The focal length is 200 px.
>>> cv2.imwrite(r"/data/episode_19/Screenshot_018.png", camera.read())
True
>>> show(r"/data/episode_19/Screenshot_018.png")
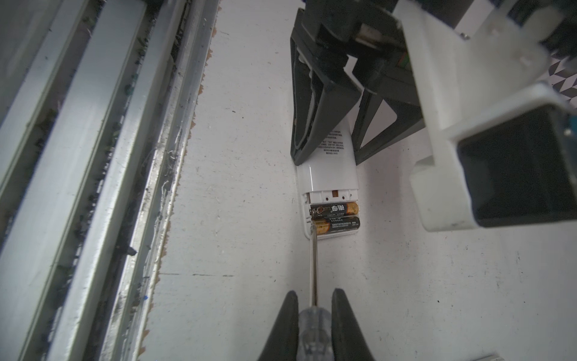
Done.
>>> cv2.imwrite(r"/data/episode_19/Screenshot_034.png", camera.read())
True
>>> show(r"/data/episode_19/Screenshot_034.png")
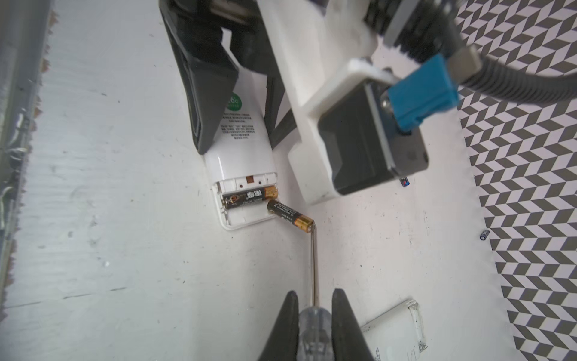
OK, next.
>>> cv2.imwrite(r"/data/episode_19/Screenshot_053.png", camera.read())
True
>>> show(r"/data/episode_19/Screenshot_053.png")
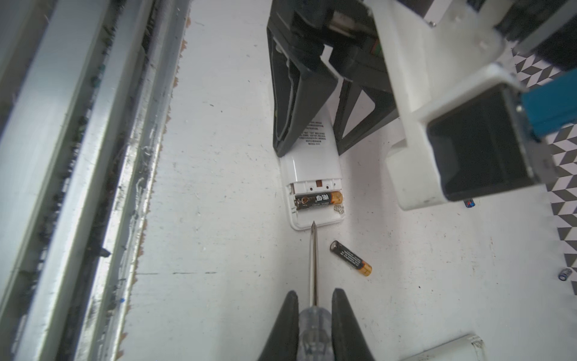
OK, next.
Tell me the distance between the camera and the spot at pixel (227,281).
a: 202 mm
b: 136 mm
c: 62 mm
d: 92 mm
b
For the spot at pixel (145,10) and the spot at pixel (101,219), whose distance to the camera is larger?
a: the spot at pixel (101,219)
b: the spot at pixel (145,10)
b
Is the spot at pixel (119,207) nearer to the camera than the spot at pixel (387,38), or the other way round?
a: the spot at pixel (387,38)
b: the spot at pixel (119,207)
a
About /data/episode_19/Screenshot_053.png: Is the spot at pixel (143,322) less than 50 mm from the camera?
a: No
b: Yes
a
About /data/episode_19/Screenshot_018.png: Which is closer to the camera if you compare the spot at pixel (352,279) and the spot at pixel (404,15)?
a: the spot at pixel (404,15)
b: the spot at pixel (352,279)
a
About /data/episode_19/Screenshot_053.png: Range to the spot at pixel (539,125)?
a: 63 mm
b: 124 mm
a
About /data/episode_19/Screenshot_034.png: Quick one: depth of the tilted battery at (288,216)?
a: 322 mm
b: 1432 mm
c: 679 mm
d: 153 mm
d
